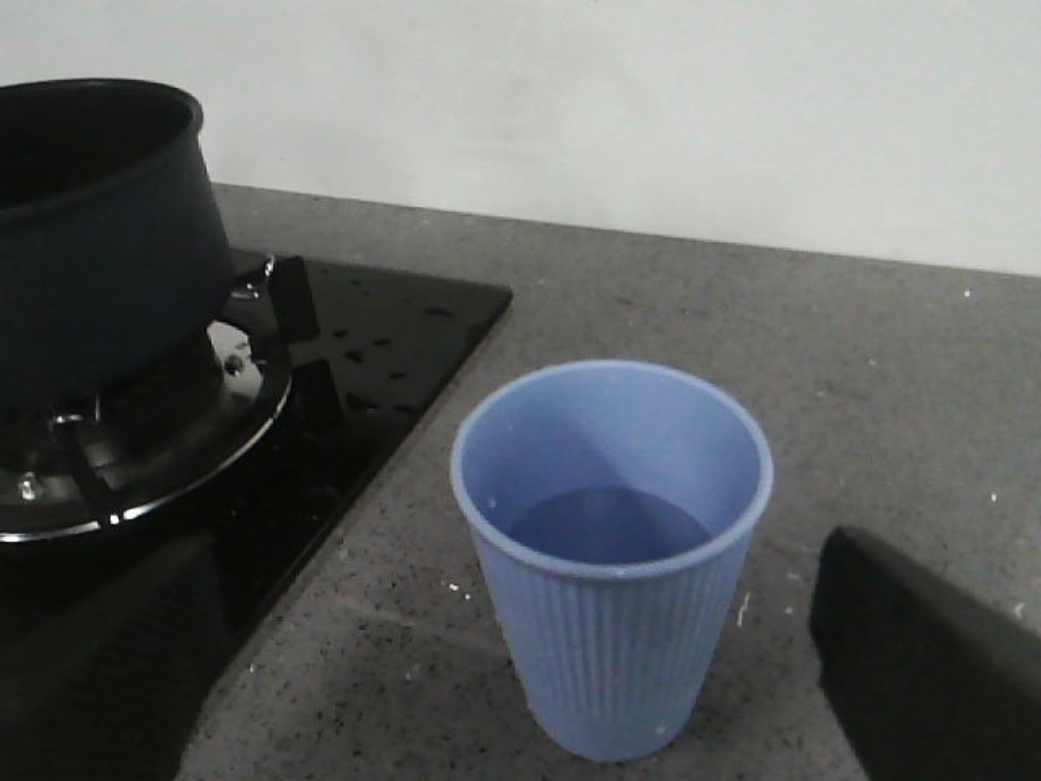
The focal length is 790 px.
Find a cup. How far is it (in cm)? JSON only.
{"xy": [612, 480], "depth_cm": 25.8}
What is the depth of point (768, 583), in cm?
30.8
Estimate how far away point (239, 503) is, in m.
0.34
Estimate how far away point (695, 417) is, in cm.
23.6
